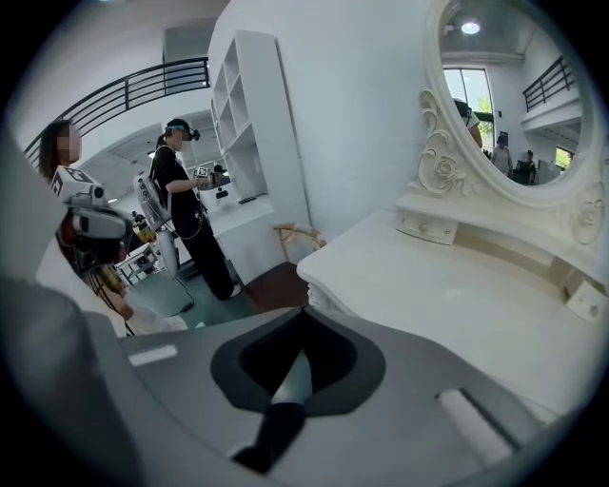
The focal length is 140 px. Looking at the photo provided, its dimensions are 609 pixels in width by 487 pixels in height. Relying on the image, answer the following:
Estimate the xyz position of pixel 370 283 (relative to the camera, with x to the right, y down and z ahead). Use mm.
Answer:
(140, 90, 284)

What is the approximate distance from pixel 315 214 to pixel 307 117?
612 mm

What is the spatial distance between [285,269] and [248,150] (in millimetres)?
1224

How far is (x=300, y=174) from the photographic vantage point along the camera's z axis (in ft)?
2.932

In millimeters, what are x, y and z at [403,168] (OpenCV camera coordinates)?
(374, -276, 447)

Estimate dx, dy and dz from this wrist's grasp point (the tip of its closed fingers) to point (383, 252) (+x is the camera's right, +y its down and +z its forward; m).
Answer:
(0.215, -0.024, 0.249)

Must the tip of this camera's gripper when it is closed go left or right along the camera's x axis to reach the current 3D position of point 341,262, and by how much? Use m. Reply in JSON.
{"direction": "right", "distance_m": 0.099}

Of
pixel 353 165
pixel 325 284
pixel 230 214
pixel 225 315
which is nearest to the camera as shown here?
pixel 325 284

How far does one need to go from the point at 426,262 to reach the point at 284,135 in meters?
0.925

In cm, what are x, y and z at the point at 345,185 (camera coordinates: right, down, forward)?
(21.2, -28.9, 70.3)

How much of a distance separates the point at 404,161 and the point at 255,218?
778mm

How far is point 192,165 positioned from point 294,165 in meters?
3.969

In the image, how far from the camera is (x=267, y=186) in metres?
0.791

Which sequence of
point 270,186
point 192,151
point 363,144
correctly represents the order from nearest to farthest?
point 363,144
point 270,186
point 192,151

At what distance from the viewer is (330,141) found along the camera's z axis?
637 millimetres

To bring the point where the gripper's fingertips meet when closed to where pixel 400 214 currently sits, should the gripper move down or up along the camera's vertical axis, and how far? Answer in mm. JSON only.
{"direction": "up", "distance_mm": 137}

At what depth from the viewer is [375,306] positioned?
0.781 ft

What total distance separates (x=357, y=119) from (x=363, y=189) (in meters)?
0.317

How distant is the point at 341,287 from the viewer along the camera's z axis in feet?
0.956

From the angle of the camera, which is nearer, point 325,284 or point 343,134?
point 325,284

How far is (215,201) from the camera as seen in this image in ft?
5.670

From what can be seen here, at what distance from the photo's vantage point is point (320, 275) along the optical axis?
0.331m

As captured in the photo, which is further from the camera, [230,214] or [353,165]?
[230,214]

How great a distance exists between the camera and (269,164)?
2.468ft

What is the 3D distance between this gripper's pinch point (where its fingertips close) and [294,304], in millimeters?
652

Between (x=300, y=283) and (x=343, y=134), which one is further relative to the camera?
(x=300, y=283)

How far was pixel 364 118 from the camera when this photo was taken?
454 mm
